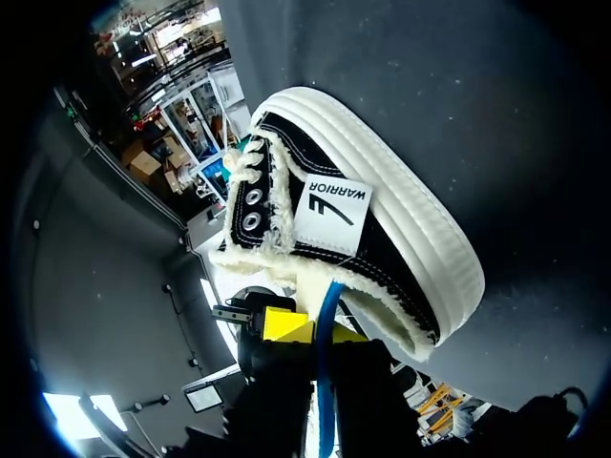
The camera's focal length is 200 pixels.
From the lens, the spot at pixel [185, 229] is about 352 cm away.
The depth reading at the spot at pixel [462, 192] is 7 cm.
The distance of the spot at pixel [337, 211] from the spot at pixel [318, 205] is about 1 cm.
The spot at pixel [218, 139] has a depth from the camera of 228 cm.
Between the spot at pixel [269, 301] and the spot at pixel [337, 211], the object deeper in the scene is the spot at pixel [269, 301].
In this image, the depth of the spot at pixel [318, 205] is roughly 9 cm.
